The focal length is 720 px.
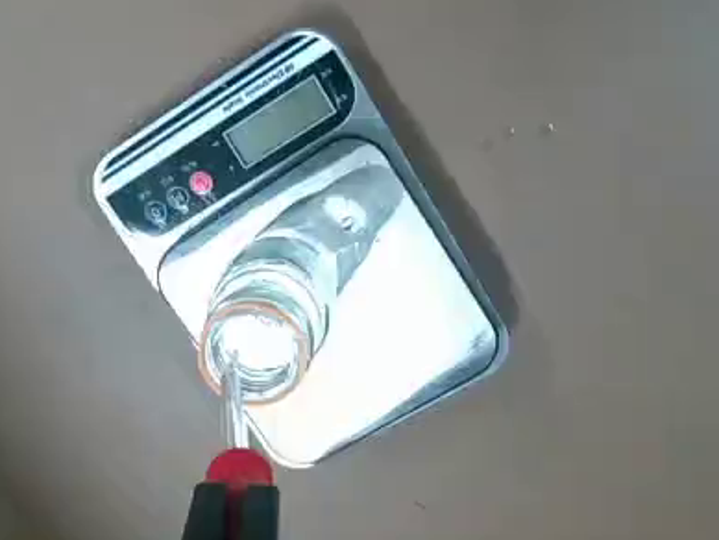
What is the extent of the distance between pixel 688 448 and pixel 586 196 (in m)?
0.159

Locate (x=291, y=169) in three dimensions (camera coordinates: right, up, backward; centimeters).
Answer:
(-3.5, 5.1, -36.0)

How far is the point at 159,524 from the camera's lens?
43.6cm

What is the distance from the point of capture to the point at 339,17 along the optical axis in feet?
1.185

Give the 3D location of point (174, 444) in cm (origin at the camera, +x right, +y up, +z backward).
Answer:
(-11.2, -10.5, -42.2)

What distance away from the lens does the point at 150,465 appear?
1.395 ft

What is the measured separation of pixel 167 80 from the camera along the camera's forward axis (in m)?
0.367

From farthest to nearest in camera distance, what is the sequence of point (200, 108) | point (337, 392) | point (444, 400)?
point (444, 400), point (337, 392), point (200, 108)

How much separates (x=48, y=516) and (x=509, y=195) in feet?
1.117

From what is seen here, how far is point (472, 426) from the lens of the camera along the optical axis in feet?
1.379

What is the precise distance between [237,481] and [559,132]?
0.287 m

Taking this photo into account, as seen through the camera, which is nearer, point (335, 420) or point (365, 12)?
point (365, 12)

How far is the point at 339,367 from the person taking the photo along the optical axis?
0.377m

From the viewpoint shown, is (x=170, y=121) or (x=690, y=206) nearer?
(x=170, y=121)

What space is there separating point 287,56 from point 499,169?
124 millimetres

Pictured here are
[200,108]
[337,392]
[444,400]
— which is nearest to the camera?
[200,108]

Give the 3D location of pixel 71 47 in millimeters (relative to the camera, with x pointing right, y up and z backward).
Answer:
(-152, 118, -361)

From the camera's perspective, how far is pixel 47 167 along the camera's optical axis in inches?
14.85

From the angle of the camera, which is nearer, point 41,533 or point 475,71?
point 475,71

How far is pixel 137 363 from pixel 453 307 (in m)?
0.184

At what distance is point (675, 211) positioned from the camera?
39.0cm

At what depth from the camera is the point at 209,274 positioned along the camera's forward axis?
1.206 feet

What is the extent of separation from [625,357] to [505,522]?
0.121 meters
